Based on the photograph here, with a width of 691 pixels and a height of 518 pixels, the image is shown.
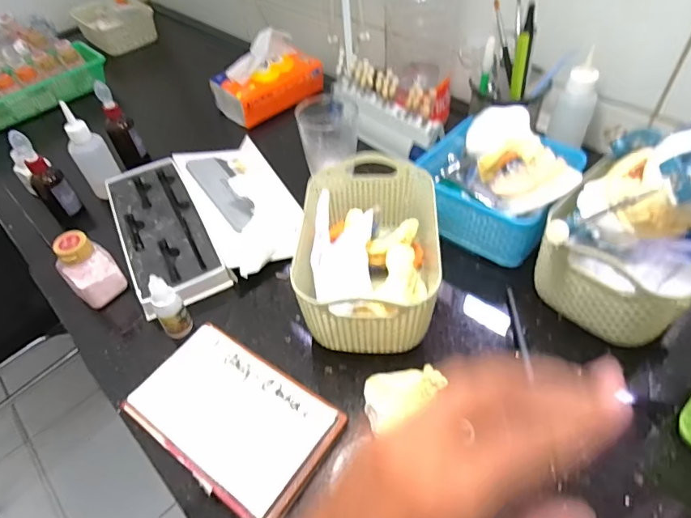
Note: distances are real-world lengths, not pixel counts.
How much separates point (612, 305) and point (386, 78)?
35.9 cm

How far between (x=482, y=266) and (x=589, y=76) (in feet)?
0.756

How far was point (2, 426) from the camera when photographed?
1098 mm

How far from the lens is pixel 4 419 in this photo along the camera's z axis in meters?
1.099

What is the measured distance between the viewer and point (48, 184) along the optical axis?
0.595 meters

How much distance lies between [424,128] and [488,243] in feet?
0.562

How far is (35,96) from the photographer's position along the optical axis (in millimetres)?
823

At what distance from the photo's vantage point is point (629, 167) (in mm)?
355

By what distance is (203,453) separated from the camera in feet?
1.079

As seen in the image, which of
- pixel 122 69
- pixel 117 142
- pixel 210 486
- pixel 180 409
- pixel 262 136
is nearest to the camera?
pixel 210 486

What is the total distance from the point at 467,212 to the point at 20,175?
63.1 cm

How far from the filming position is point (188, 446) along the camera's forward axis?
13.12 inches

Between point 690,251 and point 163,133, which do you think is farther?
point 163,133

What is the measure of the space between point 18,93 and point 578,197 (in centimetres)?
93.6

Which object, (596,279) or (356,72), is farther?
(356,72)

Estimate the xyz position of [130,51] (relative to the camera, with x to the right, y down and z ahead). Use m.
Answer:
(-0.489, -0.473, 1.013)

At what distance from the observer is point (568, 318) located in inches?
15.84

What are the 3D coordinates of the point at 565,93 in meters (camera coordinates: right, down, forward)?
(0.238, -0.179, 0.501)

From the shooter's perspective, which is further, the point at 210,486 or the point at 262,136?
the point at 262,136

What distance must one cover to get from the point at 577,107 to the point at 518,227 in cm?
18.8

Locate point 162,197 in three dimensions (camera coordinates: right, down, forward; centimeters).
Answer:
(-21.3, -7.2, 51.8)

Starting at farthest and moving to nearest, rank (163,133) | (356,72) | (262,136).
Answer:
1. (163,133)
2. (262,136)
3. (356,72)

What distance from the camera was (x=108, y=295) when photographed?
0.444m
